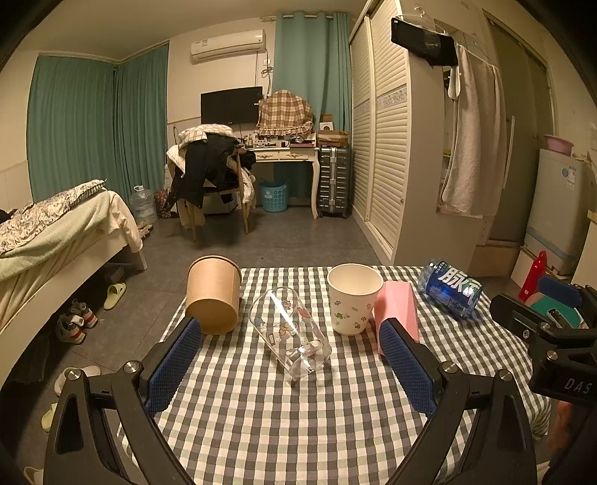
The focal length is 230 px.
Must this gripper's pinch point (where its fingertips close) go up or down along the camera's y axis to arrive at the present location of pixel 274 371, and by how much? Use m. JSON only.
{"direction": "down", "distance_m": 0.103}

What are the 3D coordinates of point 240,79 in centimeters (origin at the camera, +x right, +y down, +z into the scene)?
(-57.0, -201.8, 201.2)

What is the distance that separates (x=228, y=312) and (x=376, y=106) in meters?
1.865

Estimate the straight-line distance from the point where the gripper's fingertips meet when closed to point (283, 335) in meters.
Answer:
0.118

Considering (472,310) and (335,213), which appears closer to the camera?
(472,310)

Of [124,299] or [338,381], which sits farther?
[124,299]

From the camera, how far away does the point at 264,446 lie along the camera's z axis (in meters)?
0.163

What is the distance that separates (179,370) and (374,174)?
1.907 meters

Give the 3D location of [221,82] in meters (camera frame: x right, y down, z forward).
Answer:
(-0.794, -2.020, 2.026)

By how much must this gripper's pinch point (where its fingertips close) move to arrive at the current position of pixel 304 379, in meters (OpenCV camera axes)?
(0.017, 0.108, 0.108)

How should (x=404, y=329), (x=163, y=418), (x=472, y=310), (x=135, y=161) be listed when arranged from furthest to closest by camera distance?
1. (x=135, y=161)
2. (x=472, y=310)
3. (x=163, y=418)
4. (x=404, y=329)

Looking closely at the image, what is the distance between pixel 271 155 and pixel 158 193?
1.481m

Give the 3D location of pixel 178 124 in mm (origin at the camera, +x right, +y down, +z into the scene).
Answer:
(-1403, -1658, 2310)

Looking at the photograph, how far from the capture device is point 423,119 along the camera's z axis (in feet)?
2.746

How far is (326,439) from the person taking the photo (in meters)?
0.169

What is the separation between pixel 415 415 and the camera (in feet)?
0.577

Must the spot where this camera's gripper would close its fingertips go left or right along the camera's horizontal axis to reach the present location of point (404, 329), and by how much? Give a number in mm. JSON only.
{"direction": "right", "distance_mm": 53}

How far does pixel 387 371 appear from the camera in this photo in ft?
0.774

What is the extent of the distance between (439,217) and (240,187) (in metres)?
1.431

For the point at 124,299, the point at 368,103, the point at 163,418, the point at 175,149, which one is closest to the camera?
the point at 163,418

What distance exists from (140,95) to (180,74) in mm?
740

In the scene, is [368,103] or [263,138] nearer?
[368,103]

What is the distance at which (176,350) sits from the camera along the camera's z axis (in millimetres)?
80

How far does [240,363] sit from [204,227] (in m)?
2.051

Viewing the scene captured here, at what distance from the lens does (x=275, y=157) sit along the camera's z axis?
6.709ft

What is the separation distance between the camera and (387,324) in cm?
10.2

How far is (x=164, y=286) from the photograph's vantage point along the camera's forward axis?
125.1cm
